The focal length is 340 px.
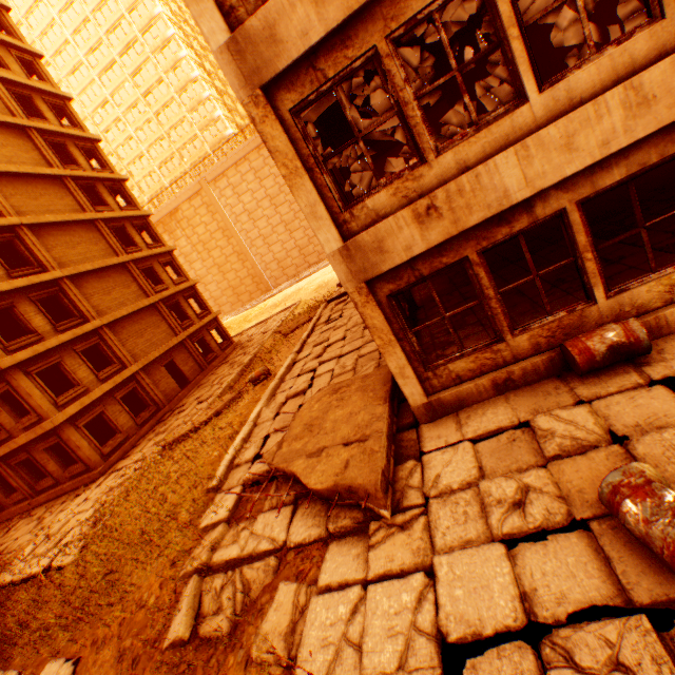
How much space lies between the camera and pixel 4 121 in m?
18.8

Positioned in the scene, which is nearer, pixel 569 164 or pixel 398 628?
pixel 398 628

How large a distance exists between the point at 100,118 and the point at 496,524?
77.4m

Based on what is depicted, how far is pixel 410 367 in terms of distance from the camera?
19.3 ft

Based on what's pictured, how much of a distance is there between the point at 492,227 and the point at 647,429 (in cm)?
315

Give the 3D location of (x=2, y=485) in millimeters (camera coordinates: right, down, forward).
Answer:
(-17813, 7883, 17953)

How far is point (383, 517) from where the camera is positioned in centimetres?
472

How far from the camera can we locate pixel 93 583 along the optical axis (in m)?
8.30

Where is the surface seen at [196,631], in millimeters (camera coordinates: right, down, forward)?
(-2213, 4617, 5305)

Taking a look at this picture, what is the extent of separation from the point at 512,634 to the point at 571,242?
15.7 ft

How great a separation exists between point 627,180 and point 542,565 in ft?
15.9

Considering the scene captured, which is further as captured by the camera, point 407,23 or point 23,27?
point 23,27

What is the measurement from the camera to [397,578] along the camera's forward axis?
3.89 meters

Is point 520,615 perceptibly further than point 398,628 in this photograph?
No

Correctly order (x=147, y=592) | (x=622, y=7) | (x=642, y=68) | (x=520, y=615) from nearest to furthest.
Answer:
(x=520, y=615), (x=642, y=68), (x=147, y=592), (x=622, y=7)

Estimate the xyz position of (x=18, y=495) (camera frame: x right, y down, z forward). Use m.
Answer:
(-16.78, 8.29, 17.75)

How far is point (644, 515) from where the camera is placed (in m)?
2.69

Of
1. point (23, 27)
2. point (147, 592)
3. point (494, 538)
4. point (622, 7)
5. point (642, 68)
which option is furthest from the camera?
point (23, 27)

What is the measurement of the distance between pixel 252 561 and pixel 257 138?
51.0 metres

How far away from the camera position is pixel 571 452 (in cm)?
412

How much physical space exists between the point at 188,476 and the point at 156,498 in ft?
2.69

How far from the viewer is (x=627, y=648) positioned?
2.45 metres

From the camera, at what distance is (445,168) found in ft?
15.4
